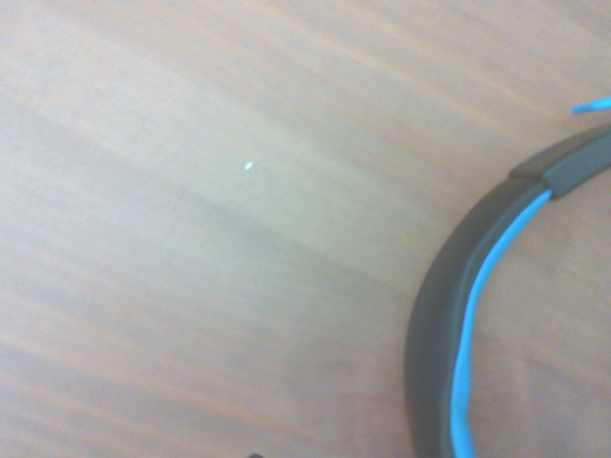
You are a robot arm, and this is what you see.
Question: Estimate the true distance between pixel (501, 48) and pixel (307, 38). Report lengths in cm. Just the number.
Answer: 6.5

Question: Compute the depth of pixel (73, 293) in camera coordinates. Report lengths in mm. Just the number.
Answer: 164

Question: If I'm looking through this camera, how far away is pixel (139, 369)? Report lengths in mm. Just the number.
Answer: 168

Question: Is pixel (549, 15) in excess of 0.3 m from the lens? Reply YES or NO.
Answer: NO.

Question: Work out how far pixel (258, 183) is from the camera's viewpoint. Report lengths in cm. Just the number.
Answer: 17.6

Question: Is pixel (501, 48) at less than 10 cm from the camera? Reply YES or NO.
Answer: NO.

